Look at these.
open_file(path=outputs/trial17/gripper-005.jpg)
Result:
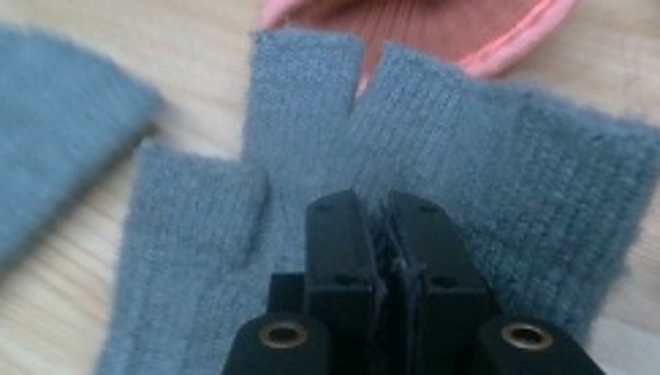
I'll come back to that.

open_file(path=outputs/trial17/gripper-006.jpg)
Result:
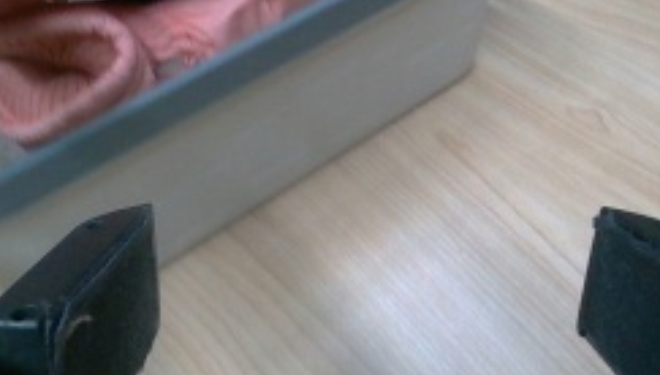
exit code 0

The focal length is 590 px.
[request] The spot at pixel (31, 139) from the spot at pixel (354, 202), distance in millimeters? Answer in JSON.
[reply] {"answer_mm": 130}
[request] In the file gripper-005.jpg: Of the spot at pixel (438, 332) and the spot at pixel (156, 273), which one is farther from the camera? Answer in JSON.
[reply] {"answer": "spot at pixel (156, 273)"}
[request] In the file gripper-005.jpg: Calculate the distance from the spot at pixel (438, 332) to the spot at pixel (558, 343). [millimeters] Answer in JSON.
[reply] {"answer_mm": 13}
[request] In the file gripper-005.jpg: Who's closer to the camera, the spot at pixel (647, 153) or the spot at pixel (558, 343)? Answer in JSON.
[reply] {"answer": "spot at pixel (558, 343)"}
